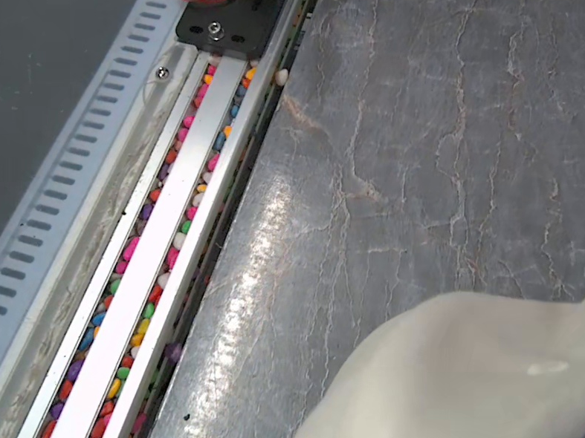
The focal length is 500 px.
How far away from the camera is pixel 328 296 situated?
0.312 meters

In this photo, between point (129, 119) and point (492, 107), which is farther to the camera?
point (129, 119)

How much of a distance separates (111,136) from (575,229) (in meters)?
0.329

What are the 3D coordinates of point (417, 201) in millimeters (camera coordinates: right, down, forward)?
(85, -11, 325)

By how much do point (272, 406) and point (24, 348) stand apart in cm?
16.1

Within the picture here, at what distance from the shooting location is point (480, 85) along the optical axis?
1.148 ft

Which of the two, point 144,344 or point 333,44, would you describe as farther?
point 333,44

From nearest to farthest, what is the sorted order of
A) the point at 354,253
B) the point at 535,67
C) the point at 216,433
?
the point at 216,433, the point at 354,253, the point at 535,67

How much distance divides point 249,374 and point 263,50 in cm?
22.8

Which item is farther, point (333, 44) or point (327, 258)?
point (333, 44)

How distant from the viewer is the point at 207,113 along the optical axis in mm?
383

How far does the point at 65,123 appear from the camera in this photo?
0.398m

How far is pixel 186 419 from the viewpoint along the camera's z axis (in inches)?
11.88

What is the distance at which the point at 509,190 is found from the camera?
31.7cm

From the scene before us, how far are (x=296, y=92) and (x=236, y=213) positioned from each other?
0.320 ft

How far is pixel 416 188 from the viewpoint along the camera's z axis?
328 millimetres

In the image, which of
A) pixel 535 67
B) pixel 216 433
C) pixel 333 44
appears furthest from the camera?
pixel 333 44

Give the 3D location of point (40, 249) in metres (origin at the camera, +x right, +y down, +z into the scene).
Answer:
(-0.165, 0.019, 0.361)

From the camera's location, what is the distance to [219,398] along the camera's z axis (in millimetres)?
303

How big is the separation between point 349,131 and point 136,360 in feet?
0.647

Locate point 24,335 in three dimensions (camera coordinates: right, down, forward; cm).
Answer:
(-16.4, 6.7, 34.0)

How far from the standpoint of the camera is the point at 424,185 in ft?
1.077

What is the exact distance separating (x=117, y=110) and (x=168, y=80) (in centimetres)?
4.2
